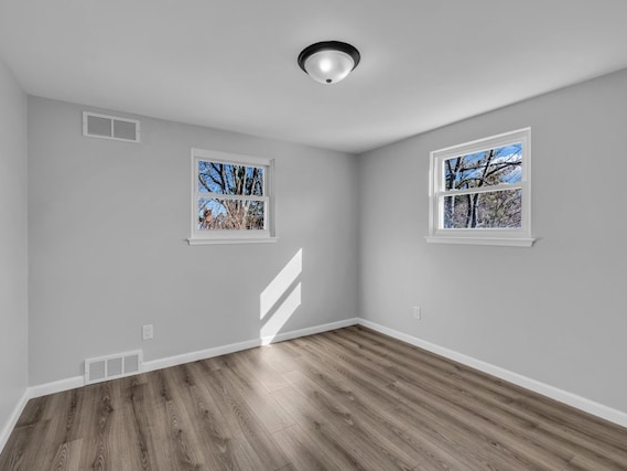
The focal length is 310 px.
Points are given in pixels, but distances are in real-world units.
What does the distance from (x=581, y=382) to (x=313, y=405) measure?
2002 millimetres

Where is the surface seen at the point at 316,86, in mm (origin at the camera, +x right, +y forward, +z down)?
(23, 2383, -1137)

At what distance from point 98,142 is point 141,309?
5.06 feet

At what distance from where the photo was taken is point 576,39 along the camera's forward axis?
1799 mm

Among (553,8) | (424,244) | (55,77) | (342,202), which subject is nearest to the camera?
(553,8)

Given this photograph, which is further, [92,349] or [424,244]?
[424,244]

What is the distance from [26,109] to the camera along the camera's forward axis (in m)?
2.45

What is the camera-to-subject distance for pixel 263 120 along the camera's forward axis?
309 cm

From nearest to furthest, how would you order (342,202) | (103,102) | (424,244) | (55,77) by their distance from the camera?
(55,77) → (103,102) → (424,244) → (342,202)

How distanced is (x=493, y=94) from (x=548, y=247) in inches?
51.3

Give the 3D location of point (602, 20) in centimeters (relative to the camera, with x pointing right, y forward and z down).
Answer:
(151, 164, -112)

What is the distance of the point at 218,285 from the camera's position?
3.32 metres

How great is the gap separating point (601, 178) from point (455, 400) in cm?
196

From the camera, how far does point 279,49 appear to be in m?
1.90

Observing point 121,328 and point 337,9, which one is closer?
point 337,9

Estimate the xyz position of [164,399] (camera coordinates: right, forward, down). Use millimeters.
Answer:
(-1176, 2452, 1294)

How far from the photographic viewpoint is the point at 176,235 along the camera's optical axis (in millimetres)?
3089

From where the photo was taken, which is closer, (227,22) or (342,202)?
(227,22)

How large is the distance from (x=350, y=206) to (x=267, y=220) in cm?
127

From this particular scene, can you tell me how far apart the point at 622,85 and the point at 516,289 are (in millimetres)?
1630

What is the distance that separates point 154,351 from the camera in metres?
2.98

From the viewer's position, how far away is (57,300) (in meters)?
2.57

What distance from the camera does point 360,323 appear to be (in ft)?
14.4
